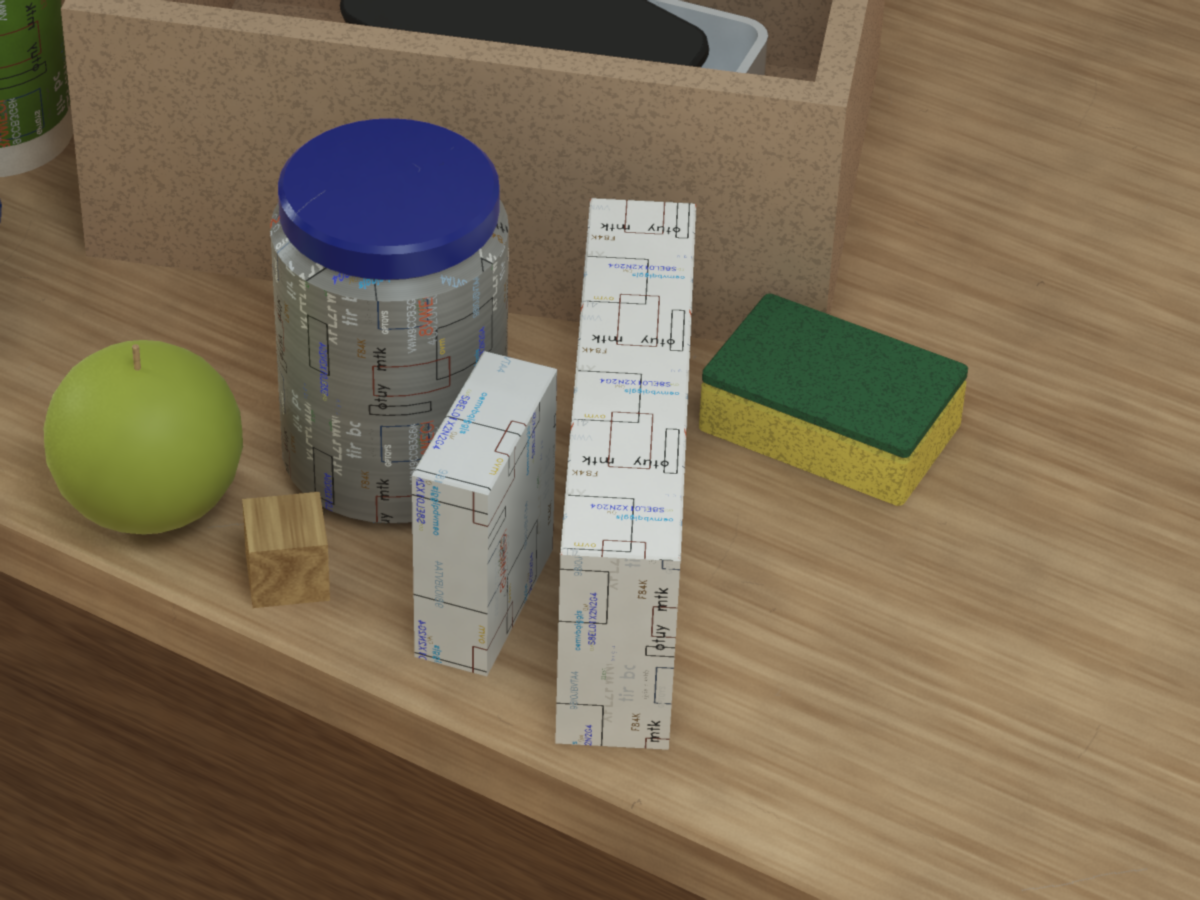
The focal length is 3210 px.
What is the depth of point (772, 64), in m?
1.41
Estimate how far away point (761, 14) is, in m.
1.39
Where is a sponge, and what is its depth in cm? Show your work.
Location: (833, 398)
Endpoints: (717, 353), (948, 441)
Size in the image = √((948 - 717)² + (441 - 353)²) = 247 px
Actual size ≈ 9.3 cm
Depth = focal length · actual size / size in the image = 3210 · 9.3 / 247 = 120.9 cm
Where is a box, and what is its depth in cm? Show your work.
Location: (626, 477)
Endpoints: (568, 470), (683, 476)
Size in the image = √((683 - 568)² + (476 - 470)²) = 115 px
Actual size ≈ 3.8 cm
Depth = focal length · actual size / size in the image = 3210 · 3.8 / 115 = 106.1 cm
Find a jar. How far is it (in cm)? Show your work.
Location: (381, 303)
Endpoints: (384, 119), (403, 522)
Size in the image = √((403 - 384)² + (522 - 119)²) = 403 px
Actual size ≈ 14.7 cm
Depth = focal length · actual size / size in the image = 3210 · 14.7 / 403 = 117.1 cm
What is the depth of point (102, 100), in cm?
124.4
